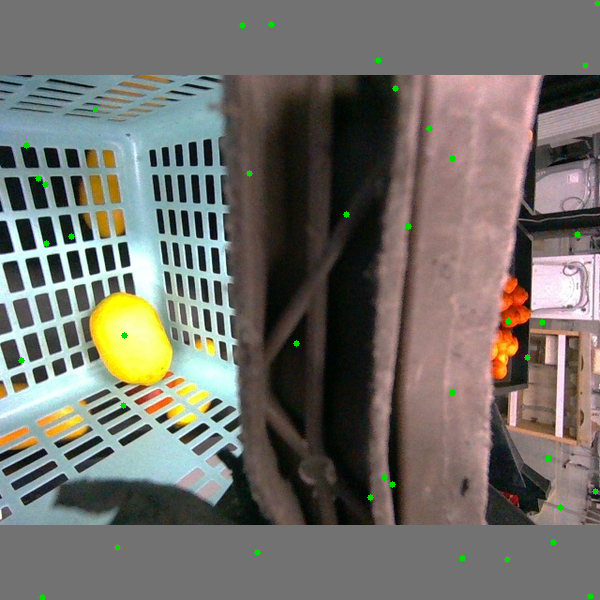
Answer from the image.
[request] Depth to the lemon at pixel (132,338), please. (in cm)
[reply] The distance from the camera to the lemon at pixel (132,338) is 29.7cm.
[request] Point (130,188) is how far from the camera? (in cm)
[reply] By my estimate, point (130,188) is 30.1cm from the camera.
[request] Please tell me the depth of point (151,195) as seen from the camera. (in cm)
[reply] The range from the camera to point (151,195) is 30.2cm.
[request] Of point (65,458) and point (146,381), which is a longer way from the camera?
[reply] Between point (65,458) and point (146,381), the greater distance from the camera belongs to point (146,381).
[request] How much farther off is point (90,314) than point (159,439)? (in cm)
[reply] The front-to-back separation from point (159,439) back to point (90,314) is 4.1cm.
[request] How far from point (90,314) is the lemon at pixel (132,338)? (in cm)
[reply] distance from the lemon at pixel (132,338) to point (90,314) is roughly 4.3cm
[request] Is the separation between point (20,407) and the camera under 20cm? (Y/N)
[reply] N
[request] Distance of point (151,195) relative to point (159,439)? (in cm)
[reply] As the crow flies, point (159,439) to point (151,195) is 18.9cm.
